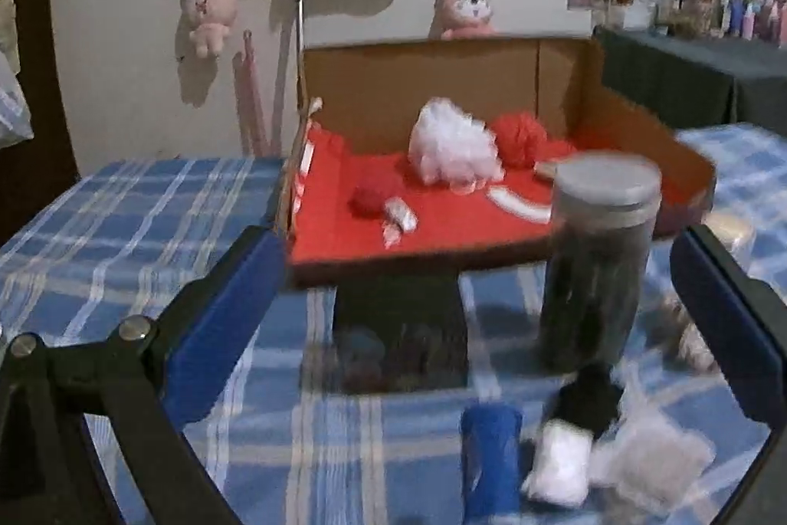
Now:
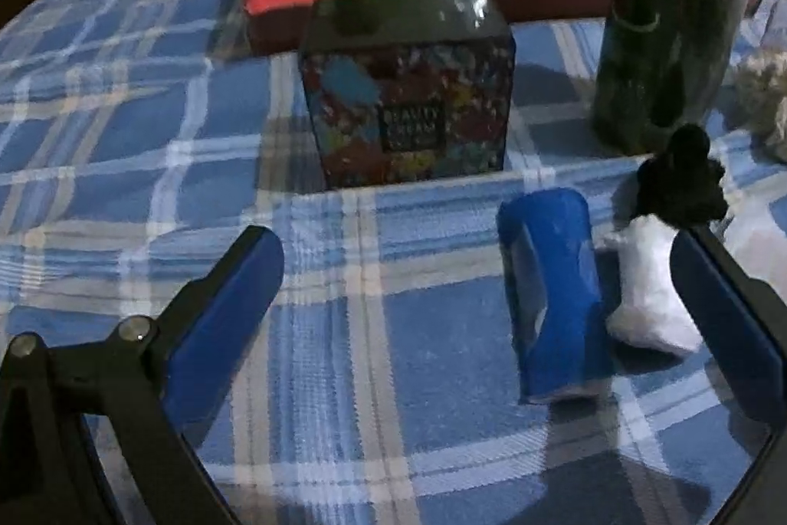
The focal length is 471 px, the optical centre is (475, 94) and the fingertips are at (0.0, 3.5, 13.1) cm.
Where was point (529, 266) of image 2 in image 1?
[474, 450]
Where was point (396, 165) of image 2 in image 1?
[395, 382]
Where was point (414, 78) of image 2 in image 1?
[404, 340]
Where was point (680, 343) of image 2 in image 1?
[560, 501]
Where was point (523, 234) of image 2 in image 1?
[473, 431]
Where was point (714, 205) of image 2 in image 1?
[613, 413]
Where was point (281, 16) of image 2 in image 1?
[313, 267]
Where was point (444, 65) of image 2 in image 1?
[422, 336]
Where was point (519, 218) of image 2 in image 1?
[472, 421]
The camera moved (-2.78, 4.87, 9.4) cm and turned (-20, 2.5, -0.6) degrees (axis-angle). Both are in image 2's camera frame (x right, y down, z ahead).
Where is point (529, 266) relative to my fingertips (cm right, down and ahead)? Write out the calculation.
Match in image 1: (474, 450)
Lens distortion: significant, but it mostly cancels in the depth
Without the rotation = (474, 450) rotated by (20, -2.5, 0.6) degrees = (453, 239)
Disparity in x = 453 − 529 = -76 px
Pixels from centre = 453 − 475 = -22 px
Depth = (focal length × move right − pixels from centre × move ahead) ÷ disparity = (471 × (-2.78) − (-22) × 9.4) ÷ (-76) = (-1309.38 − (-206.8)) ÷ (-76) = -1102.58 ÷ (-76) = 14.5 cm
Right of the camera ≈ 1.8 cm
Down from the camera ≈ 5.6 cm
Offset = (right, down, depth) − fingertips = (1.8, 5.6, 14.5) − (0.0, 3.5, 13.1) = (1.8, 2.1, 1.4) cm
Between the fingers? no
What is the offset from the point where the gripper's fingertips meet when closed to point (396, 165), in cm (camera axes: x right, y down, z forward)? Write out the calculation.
Match in image 1: (395, 382)
Lens distortion: too large to triangulate
Estimated depth ≈ 16.8 cm
Right of the camera = (x − centre x) × depth ÷ focal length = (396 − 475) × 16.8 ÷ 471 = -2.8 cm
Down from the camera = (y − centre y) × depth ÷ focal length = (165 − 94) × 16.8 ÷ 471 = 2.5 cm
Offset = (right, down, depth) − fingertips = (-2.8, 2.5, 16.8) − (0.0, 3.5, 13.1) = (-2.8, -1.0, 3.7) cm
Between the fingers? no
